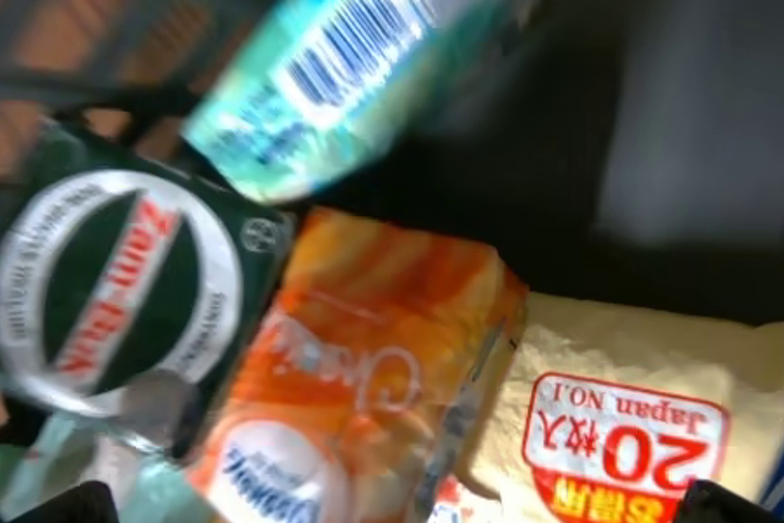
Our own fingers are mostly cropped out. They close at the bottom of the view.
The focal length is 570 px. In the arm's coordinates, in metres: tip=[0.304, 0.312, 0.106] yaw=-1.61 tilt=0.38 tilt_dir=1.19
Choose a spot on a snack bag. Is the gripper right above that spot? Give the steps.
Snack bag: pixel (361, 386)
Spot straight below the gripper: (416, 460)
Offset right in the image ≈ -0.013 m
Offset up in the image ≈ 0.011 m
Image right, in the arm's axes = (cos(yaw), sin(yaw)) = (cos(-1.61), sin(-1.61)) = (-0.039, -0.999)
Image up, in the arm's axes = (-sin(yaw), cos(yaw)) = (0.999, -0.039)
Move = offset right × image right + offset up × image up = -0.013 × (-0.039, -0.999) + 0.011 × (0.999, -0.039) = (0.011, 0.013) m
Target = tip + move = (0.304, 0.312) + (0.011, 0.013) = (0.315, 0.325) m
Distance to move = √(0.011² + 0.013²) = 0.017 m
Lined up (within 0.02 m)? 0.017 < 0.02, so yes
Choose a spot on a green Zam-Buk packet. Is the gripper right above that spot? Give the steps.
Green Zam-Buk packet: pixel (121, 293)
Spot straight below the gripper: (416, 460)
Offset right in the image ≈ -0.075 m
Offset up in the image ≈ 0.024 m
Image right, in the arm's axes = (cos(yaw), sin(yaw)) = (cos(-1.61), sin(-1.61)) = (-0.039, -0.999)
Image up, in the arm's axes = (-sin(yaw), cos(yaw)) = (0.999, -0.039)
Move = offset right × image right + offset up × image up = -0.075 × (-0.039, -0.999) + 0.024 × (0.999, -0.039) = (0.027, 0.074) m
Target = tip + move = (0.304, 0.312) + (0.027, 0.074) = (0.331, 0.386) m
Distance to move = √(0.027² + 0.074²) = 0.079 m
Lined up (within 0.02 m)? 0.079 ≥ 0.02, so no
